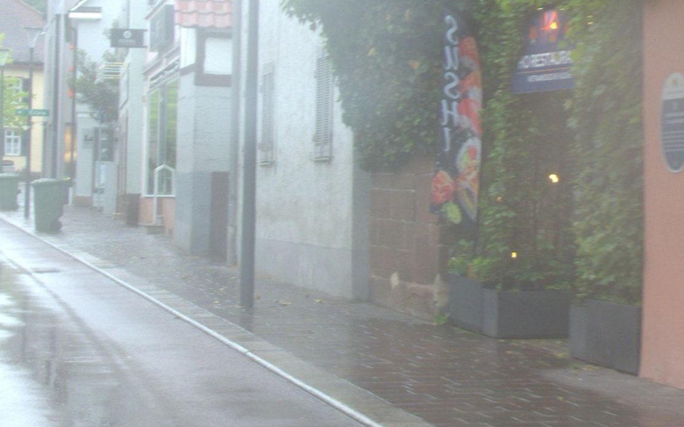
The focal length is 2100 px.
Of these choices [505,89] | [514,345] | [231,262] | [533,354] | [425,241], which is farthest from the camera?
[231,262]

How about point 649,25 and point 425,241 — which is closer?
point 649,25

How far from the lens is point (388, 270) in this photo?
2078cm

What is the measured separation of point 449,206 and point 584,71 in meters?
2.63

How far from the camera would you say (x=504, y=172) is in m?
18.0

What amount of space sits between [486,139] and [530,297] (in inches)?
60.2

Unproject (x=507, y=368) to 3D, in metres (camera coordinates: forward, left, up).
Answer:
(14.94, -1.18, -1.10)

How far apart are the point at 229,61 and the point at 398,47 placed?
14.7 meters

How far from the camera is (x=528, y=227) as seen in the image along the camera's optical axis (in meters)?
16.9

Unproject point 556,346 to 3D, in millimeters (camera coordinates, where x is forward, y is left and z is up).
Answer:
(16579, -1692, -1048)

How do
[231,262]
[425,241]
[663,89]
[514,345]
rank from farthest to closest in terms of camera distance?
1. [231,262]
2. [425,241]
3. [514,345]
4. [663,89]

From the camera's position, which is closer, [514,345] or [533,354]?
[533,354]

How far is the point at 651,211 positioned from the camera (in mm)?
14049

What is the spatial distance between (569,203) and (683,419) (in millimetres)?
6612

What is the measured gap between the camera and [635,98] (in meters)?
14.4

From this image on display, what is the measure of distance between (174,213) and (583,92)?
24803mm

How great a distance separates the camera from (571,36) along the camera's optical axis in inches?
627

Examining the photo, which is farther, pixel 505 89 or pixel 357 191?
pixel 357 191

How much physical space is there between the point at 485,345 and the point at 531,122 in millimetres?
1821

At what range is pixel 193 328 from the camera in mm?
18576

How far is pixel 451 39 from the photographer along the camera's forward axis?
18.0 metres

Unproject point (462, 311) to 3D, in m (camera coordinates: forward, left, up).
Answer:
(18.34, -1.06, -0.85)

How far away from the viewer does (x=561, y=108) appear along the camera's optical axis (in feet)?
55.0
